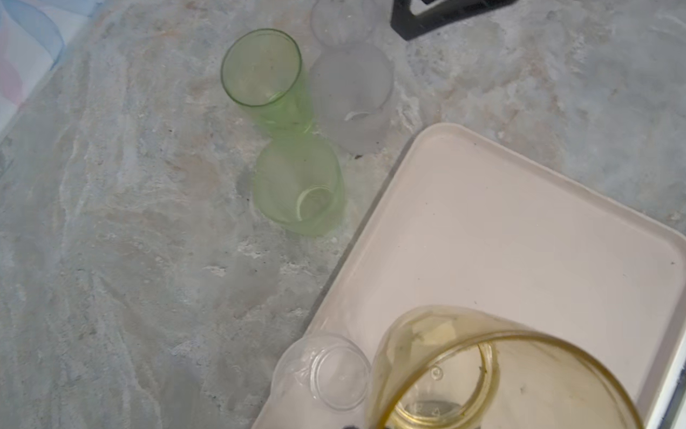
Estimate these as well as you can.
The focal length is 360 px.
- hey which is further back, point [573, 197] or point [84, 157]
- Point [84, 157]
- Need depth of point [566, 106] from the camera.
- 35.1 cm
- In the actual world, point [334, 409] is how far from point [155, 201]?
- 27.9 cm
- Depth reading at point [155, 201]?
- 41.5 cm
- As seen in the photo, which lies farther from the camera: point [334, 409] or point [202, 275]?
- Point [202, 275]
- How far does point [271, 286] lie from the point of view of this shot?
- 36.1 cm
